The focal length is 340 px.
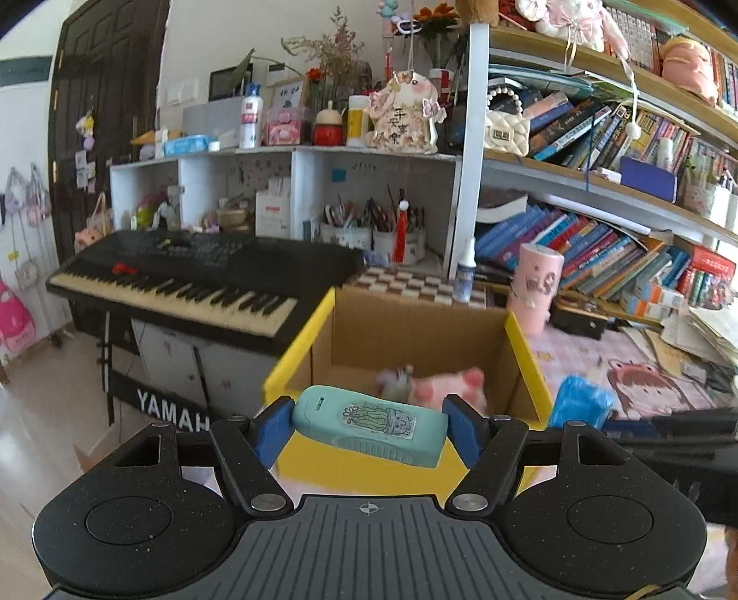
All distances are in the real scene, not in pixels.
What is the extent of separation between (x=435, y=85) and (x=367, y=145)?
0.795 feet

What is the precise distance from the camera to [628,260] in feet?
2.224

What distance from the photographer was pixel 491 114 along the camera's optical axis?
1.916 feet

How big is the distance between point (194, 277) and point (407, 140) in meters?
0.543

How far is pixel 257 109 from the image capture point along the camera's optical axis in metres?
0.764

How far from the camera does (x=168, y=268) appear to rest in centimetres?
72.6

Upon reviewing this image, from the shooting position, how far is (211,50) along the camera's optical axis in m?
0.875

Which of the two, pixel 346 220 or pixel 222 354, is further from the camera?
pixel 222 354

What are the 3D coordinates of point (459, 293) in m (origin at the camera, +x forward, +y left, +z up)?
(0.614, -0.162, 0.045)

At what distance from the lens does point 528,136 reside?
63.3 cm

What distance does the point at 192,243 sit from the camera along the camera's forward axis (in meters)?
0.817

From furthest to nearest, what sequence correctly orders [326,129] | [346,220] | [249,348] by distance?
[346,220]
[326,129]
[249,348]

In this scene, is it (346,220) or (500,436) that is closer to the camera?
(500,436)

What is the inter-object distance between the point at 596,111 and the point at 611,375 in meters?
0.563

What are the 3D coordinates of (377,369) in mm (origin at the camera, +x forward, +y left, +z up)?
(485, -10, -73)

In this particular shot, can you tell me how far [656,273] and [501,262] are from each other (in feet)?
1.473

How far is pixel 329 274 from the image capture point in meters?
0.692
